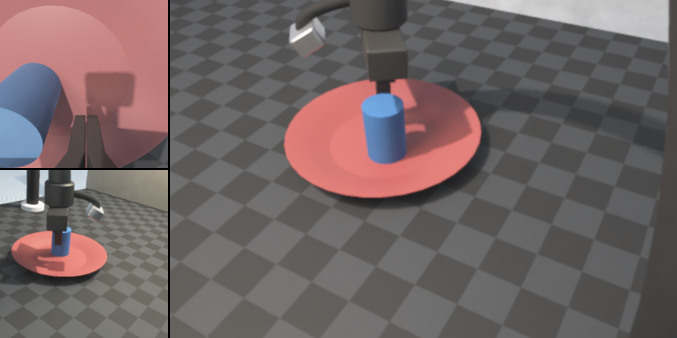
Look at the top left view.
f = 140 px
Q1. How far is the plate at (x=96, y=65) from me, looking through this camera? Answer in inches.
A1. 5.2

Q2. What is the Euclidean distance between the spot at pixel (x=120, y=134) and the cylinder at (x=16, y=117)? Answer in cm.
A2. 12.3

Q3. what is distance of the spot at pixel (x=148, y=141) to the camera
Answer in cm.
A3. 15.1

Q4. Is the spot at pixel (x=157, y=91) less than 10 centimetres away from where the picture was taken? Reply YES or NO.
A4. NO

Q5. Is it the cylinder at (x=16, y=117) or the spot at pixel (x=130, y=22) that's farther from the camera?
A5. spot at pixel (x=130, y=22)

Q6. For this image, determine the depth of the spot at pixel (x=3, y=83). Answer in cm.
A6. 9.4

